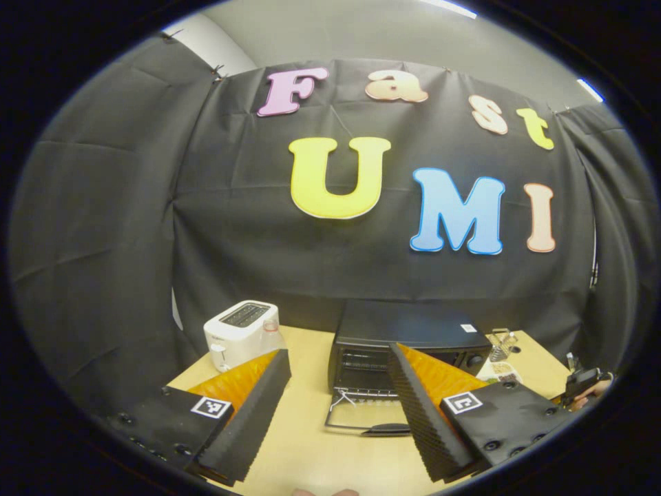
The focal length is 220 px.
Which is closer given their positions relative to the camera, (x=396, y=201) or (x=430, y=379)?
(x=430, y=379)

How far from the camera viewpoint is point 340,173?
735mm

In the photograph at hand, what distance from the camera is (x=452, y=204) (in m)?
0.660

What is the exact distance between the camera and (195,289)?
0.787m

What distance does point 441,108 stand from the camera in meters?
0.626

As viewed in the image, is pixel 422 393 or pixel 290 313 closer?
pixel 422 393

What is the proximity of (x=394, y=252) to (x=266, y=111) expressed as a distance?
33.60 inches

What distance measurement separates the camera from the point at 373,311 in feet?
1.824

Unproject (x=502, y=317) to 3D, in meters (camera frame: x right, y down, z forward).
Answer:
(0.693, 0.313, 0.645)

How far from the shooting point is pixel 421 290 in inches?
27.77

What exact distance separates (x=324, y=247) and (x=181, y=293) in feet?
2.215

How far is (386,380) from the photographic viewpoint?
1.480 feet

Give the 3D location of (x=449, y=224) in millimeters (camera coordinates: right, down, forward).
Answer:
(408, -94, 670)

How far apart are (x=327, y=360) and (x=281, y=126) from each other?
0.977 m

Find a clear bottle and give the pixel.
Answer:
[271,332]

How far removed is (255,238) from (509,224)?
3.124 feet

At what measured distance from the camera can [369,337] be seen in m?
0.411

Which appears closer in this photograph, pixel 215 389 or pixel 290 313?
pixel 215 389
